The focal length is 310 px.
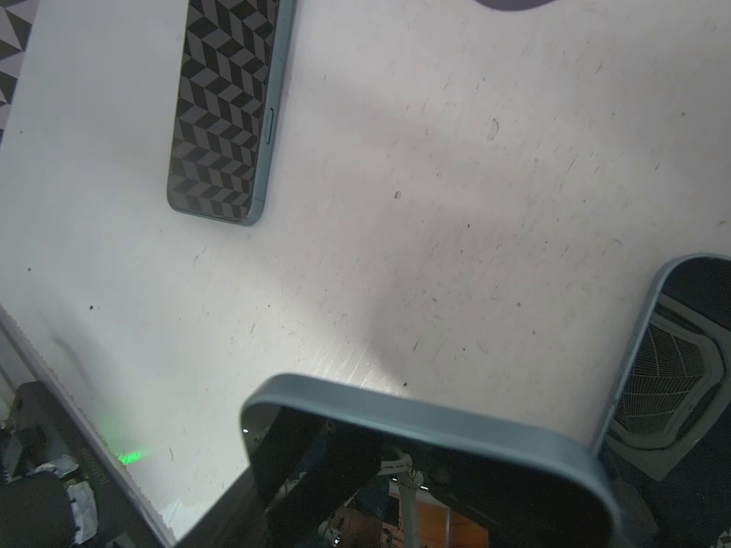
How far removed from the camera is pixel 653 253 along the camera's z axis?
0.099 metres

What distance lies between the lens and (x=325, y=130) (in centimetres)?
16.2

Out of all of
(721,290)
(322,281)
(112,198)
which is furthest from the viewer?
(112,198)

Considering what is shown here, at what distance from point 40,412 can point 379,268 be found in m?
0.280

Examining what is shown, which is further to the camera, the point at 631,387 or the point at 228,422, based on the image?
the point at 228,422

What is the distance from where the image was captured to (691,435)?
3.46 inches

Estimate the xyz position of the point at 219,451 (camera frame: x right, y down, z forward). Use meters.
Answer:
(-0.085, 0.098, 0.185)

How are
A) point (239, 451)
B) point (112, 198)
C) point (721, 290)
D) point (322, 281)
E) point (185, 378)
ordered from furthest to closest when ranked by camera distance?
1. point (112, 198)
2. point (185, 378)
3. point (239, 451)
4. point (322, 281)
5. point (721, 290)

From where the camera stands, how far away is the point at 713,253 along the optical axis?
0.091 m

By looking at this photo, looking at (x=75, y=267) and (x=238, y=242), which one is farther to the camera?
(x=75, y=267)

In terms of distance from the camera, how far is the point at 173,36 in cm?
21.5

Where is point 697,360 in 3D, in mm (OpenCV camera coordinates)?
(109, 26, 88)

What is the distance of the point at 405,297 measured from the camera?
13.8 cm

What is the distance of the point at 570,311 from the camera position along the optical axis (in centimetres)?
10.9

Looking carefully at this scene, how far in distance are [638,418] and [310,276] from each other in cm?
14.5

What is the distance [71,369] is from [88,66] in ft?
0.698

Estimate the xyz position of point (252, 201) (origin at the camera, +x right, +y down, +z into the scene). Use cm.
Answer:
(-5.9, -3.6, 17.3)

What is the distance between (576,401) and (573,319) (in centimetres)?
2.9

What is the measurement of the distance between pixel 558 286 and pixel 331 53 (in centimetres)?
15.1

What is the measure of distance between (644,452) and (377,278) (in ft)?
0.382

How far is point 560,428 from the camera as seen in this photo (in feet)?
0.357

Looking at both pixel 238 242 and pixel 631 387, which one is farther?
pixel 238 242

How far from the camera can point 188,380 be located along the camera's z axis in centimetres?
19.8
